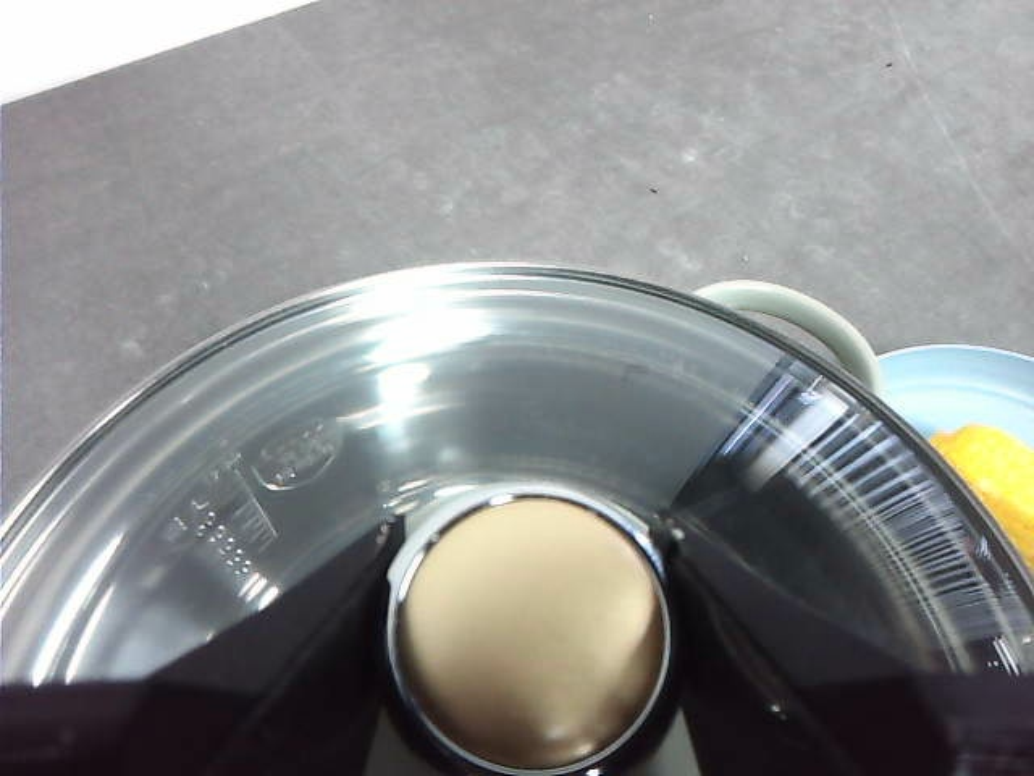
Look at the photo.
gripper opening for the knob: 1.3 in
the knob z distance from camera: 3.8 in
